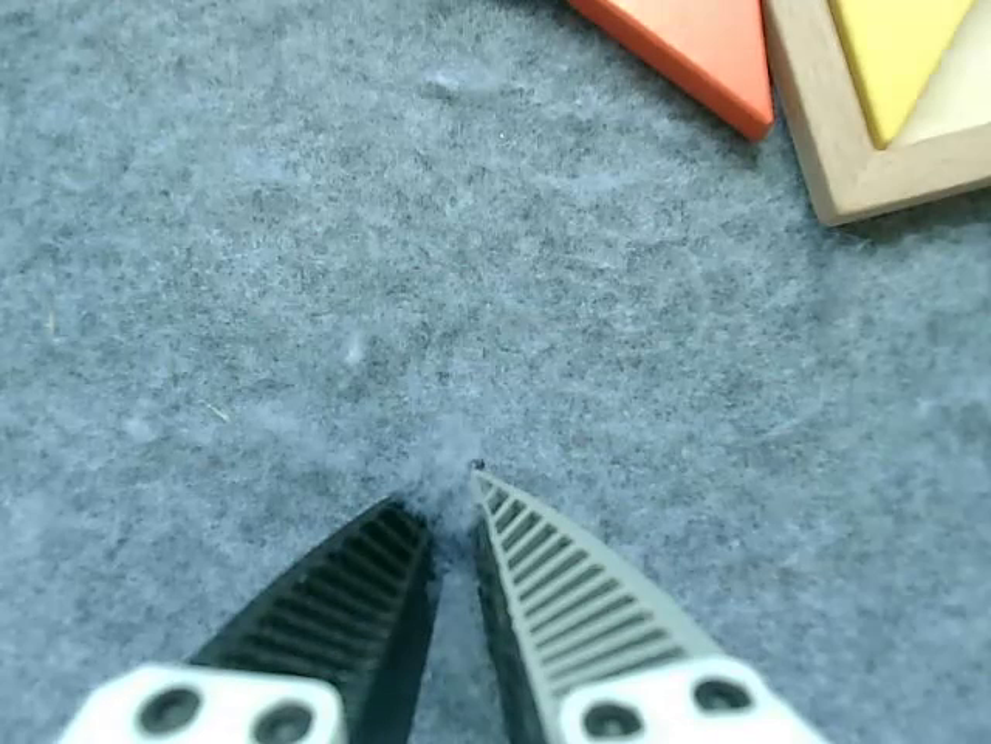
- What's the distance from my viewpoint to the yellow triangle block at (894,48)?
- 12.3 cm.
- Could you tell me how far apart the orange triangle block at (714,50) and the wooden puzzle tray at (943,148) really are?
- 4.3 cm.
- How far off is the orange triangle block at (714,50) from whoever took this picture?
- 12.7 cm.
